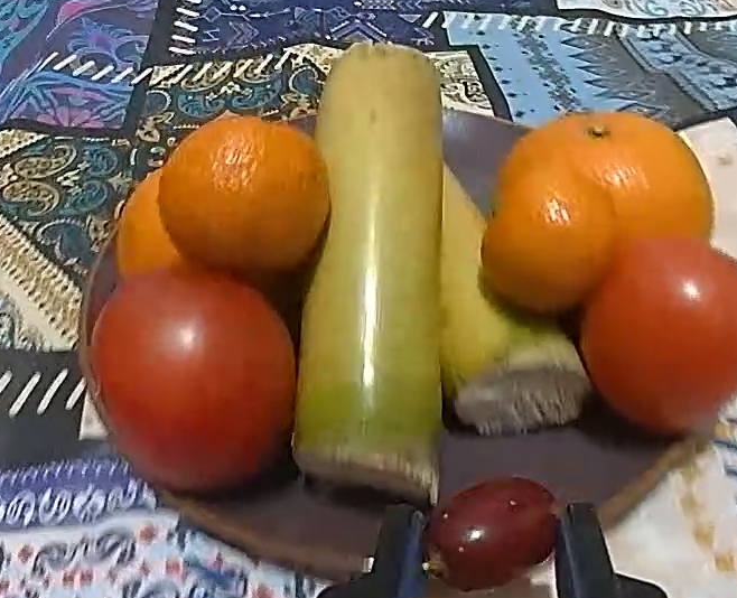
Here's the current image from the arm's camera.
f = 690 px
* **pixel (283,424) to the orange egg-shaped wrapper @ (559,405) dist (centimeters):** can't see any orange egg-shaped wrapper
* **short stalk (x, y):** (506,347)
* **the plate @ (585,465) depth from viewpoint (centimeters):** 16.4
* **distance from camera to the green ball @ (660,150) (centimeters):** not found
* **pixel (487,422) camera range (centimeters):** 17.4
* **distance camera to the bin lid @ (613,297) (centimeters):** no bin lid in this image
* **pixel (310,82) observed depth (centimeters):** 30.3
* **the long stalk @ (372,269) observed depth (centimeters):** 15.4
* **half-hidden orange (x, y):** (139,235)
